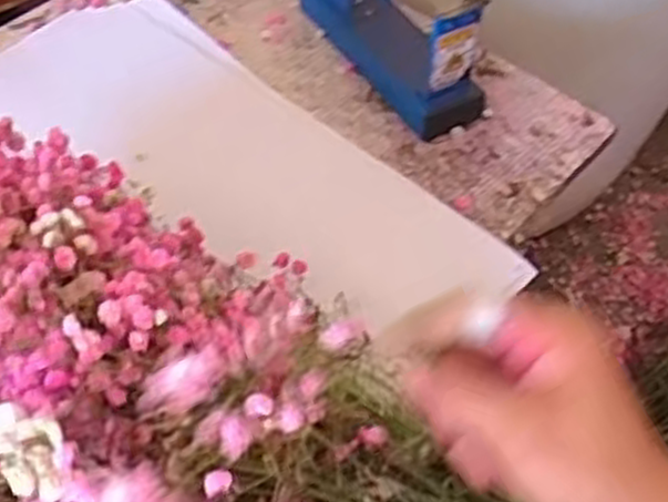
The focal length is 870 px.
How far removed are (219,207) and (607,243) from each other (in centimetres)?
94.9

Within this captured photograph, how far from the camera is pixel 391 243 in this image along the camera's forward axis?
66.6 centimetres

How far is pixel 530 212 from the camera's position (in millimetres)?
673

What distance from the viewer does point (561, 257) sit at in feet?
4.733

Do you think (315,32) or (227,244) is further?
(315,32)

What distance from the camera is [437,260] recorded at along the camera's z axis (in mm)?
651

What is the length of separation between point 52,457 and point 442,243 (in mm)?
377

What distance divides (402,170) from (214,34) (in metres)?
0.229

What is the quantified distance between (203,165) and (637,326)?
88.5 centimetres

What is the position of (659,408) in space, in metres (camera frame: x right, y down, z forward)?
(0.453, 0.219, 1.216)

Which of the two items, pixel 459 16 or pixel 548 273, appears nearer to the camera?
pixel 459 16

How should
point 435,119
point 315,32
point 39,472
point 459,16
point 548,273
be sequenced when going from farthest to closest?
1. point 548,273
2. point 315,32
3. point 435,119
4. point 459,16
5. point 39,472

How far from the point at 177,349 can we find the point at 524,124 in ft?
1.350

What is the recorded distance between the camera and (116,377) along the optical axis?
40.4cm

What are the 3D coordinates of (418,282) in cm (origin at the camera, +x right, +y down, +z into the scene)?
(6.3, 2.3, 64.8)

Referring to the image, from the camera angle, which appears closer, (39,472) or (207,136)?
(39,472)

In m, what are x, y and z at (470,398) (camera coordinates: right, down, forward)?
(0.055, 0.059, 0.351)

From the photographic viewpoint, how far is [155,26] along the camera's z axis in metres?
0.777

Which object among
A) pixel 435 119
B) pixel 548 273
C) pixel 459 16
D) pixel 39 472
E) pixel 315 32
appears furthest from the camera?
pixel 548 273

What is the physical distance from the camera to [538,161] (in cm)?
70.6

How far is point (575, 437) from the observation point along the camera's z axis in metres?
0.331

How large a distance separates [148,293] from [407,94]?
1.181 ft

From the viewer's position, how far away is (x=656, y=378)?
1216 mm
